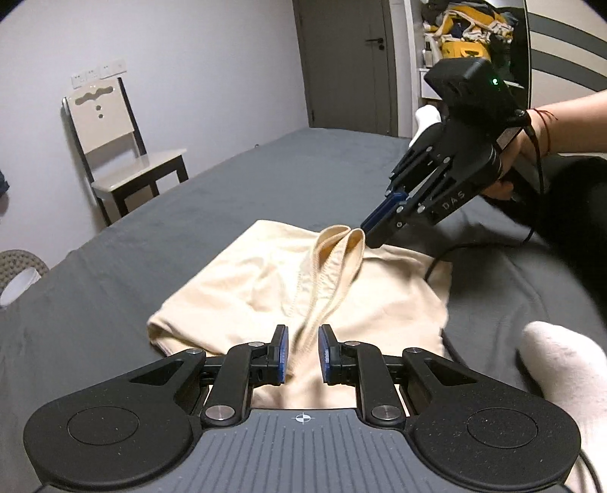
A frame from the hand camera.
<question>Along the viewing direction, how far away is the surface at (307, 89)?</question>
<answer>92.6 inches.</answer>
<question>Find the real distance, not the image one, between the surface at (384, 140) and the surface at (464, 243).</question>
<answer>20.9 inches.</answer>
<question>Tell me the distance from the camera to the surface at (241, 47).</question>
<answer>63.2 inches.</answer>
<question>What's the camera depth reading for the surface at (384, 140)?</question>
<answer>29.2 inches.</answer>
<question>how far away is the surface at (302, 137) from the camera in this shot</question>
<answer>31.6 inches.</answer>
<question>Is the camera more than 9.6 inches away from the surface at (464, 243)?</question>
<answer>Yes.</answer>
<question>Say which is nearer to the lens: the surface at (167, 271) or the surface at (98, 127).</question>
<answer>The surface at (167, 271).</answer>
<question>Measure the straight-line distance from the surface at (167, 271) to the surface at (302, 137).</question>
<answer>24.8 inches.</answer>
